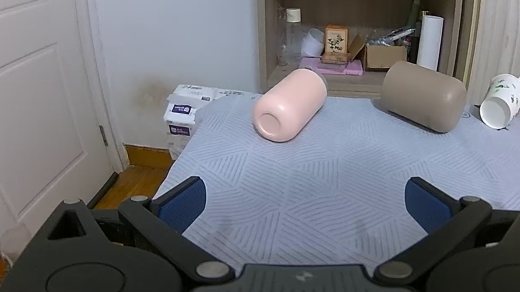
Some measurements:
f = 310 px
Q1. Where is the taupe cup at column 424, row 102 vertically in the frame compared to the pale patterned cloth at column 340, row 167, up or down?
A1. Up

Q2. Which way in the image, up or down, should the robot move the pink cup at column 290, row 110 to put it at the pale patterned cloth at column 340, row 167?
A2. Down

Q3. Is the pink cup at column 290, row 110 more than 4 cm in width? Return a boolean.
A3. True

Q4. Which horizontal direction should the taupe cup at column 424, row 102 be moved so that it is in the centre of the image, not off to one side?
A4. Left

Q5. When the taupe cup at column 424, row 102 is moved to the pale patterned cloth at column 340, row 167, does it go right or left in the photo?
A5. Left

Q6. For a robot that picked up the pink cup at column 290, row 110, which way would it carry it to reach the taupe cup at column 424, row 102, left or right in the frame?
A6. Right

